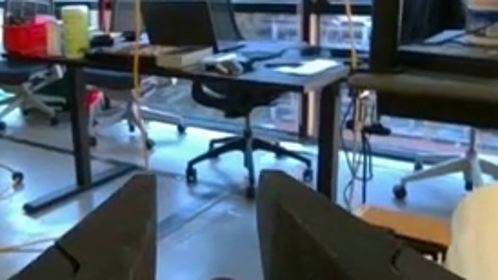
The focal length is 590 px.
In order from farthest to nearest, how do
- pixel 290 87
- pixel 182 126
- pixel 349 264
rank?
pixel 182 126 > pixel 290 87 > pixel 349 264

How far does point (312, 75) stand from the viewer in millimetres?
2046

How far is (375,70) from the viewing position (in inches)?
40.17

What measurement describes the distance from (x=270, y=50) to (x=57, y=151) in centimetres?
189.6

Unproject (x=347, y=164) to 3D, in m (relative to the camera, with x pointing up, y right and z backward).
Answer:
(-0.109, 0.443, -2.826)

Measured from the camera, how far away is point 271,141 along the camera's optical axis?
351.3 centimetres

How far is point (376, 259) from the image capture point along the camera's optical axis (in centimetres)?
7.5

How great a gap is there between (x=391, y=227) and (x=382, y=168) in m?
2.69

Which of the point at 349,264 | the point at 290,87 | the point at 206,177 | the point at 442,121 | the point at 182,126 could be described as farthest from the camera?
the point at 182,126

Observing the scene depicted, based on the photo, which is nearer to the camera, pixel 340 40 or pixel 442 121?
pixel 442 121

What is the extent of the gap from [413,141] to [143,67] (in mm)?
1855

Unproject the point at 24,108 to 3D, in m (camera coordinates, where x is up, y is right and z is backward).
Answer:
(0.250, -1.813, -4.533)

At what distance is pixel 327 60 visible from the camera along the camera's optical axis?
7.454 ft

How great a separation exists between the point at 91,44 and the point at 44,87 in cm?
206.7

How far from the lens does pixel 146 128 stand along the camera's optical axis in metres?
3.94

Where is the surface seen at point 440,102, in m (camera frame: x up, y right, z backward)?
(0.058, 0.282, -0.930)

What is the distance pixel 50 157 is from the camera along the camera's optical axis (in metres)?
3.62

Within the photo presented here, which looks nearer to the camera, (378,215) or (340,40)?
(378,215)

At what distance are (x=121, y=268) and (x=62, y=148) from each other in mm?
3943

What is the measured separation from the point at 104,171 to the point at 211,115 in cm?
91.2

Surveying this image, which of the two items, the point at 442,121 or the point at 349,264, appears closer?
the point at 349,264

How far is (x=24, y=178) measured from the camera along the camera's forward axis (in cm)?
327.7

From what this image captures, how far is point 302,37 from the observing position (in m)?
3.66
